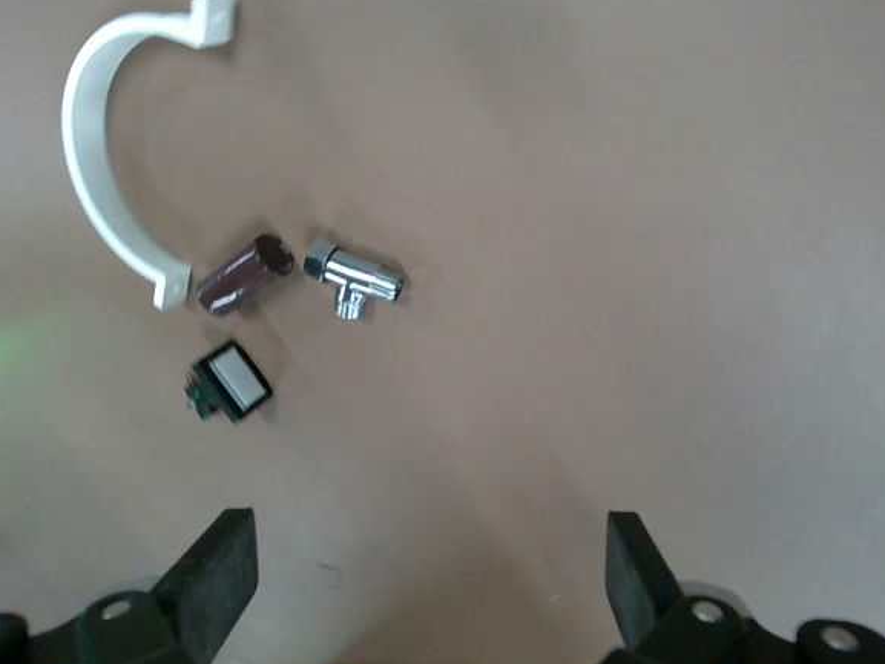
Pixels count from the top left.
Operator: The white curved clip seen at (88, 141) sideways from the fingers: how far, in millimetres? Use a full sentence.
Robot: Measured left/right from the fingertips, the white curved clip seen at (88, 141) sits 234 mm left.
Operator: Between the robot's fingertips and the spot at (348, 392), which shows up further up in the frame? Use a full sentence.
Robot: The spot at (348, 392) is further up in the frame.
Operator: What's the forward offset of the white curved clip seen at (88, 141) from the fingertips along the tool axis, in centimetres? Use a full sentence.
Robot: The forward distance from the fingertips along the approach axis to the white curved clip seen at (88, 141) is 22.9 cm.
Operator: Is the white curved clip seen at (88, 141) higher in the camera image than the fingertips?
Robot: Yes.
